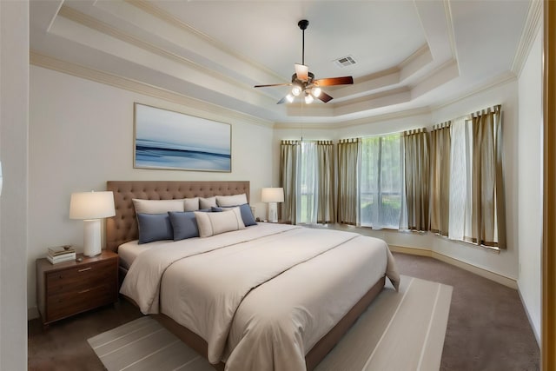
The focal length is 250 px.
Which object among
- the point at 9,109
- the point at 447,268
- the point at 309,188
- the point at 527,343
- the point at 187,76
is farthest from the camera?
the point at 309,188

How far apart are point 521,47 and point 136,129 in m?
4.43

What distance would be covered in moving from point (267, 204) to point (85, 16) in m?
3.86

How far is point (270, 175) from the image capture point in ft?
17.8

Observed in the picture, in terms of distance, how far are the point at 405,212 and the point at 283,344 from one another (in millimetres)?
4124

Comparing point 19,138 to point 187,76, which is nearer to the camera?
point 19,138

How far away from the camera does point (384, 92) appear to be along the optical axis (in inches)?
173

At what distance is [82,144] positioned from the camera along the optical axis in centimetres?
283

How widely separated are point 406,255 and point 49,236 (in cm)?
522

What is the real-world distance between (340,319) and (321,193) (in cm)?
368

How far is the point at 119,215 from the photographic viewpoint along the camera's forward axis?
3074mm

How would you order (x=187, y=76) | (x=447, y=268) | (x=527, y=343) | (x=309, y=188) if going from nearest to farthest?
(x=527, y=343), (x=187, y=76), (x=447, y=268), (x=309, y=188)

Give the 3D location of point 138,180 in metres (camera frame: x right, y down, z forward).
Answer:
(-1.86, -0.07, 3.34)

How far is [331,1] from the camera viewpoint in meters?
2.47

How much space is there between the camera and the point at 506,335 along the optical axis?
2193 mm

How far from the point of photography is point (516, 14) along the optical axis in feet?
6.79

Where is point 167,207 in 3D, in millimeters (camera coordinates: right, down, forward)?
(-1466, 287, 3309)

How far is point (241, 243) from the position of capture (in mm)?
2793

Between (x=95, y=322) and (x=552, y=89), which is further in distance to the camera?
(x=95, y=322)

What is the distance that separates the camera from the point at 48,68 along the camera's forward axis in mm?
2592

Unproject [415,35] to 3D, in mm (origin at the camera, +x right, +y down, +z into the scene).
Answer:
(1650, -1801, 2996)

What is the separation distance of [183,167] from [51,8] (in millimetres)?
2160

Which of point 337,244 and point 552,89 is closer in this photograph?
point 552,89
